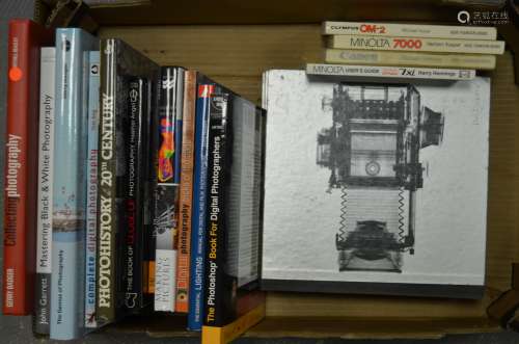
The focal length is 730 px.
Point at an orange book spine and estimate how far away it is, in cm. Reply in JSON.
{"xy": [186, 195], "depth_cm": 70.9}
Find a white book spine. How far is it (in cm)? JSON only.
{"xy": [46, 189], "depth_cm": 70.4}
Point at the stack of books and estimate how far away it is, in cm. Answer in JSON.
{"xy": [406, 51], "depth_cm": 74.6}
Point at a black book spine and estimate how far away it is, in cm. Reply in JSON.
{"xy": [108, 187], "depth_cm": 68.3}
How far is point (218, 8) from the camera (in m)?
0.798
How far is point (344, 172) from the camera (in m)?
0.790
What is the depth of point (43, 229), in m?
0.709
